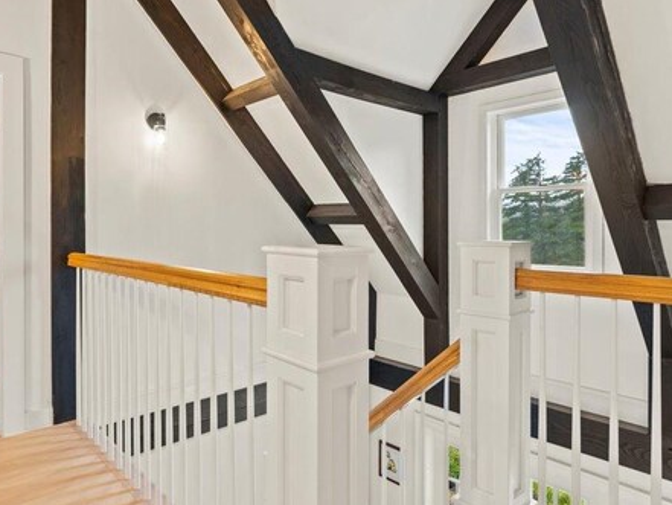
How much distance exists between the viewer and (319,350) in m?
1.11

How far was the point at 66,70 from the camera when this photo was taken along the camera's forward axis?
2.63m

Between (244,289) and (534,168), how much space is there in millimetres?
2698

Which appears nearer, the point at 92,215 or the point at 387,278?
the point at 92,215

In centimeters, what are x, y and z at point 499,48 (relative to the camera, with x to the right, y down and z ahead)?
(105, -134, 323)

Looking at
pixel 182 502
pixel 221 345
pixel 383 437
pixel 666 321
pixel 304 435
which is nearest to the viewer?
pixel 304 435

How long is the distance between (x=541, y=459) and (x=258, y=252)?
251cm

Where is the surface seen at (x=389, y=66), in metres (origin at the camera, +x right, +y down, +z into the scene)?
(0.32, -1.16, 2.99)

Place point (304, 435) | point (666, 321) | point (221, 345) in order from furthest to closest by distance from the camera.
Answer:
point (221, 345) > point (666, 321) > point (304, 435)

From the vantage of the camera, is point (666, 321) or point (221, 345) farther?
point (221, 345)

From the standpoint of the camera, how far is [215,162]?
3349mm

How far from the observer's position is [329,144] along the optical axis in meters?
2.78

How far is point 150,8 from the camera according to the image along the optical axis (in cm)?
288

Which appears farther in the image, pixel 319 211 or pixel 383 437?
pixel 319 211

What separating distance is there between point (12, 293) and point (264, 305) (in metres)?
2.05

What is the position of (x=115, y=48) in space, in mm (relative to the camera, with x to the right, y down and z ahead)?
(-1387, -1283, 2806)

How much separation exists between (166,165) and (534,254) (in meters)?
2.56

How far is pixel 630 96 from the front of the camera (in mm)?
2424

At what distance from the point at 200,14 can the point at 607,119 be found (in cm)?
233

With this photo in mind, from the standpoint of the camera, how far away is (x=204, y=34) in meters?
2.99

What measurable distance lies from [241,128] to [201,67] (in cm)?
49

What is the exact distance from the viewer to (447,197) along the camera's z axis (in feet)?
11.9

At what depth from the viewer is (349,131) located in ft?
10.0
